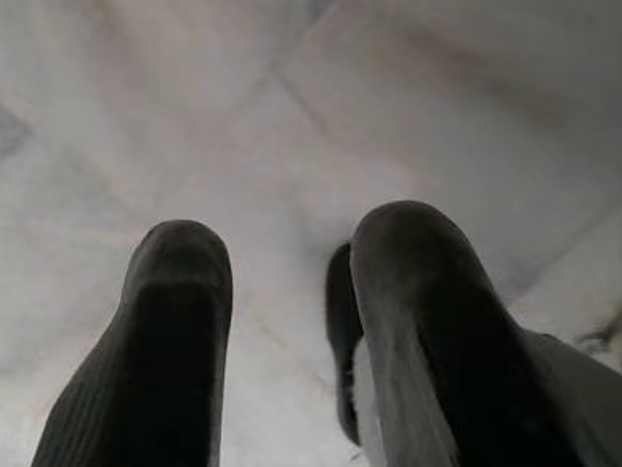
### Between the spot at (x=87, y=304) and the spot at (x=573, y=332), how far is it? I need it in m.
Close to 0.480 meters.

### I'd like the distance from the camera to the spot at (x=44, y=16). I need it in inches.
The camera is 24.7 inches from the spot at (x=44, y=16).

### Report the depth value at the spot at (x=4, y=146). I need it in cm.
It's 63.4 centimeters away.

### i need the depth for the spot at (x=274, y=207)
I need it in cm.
About 64.5 centimeters from the camera.

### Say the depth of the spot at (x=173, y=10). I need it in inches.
Its depth is about 24.8 inches.

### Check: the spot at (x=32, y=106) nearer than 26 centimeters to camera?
no

